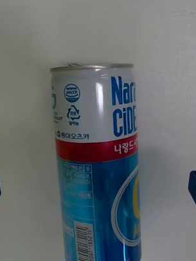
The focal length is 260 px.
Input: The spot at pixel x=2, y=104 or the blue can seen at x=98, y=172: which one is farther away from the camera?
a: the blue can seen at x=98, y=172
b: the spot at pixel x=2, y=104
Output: b
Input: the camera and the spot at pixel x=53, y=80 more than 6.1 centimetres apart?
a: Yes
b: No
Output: a
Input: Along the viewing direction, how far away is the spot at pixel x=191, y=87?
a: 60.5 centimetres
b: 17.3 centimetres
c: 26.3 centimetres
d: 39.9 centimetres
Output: b
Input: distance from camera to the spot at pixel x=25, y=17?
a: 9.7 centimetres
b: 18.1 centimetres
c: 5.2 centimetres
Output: b
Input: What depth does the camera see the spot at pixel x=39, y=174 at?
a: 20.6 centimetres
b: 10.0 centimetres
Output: a
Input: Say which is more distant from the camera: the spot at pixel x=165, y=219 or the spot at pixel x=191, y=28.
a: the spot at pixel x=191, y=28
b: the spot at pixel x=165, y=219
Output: b
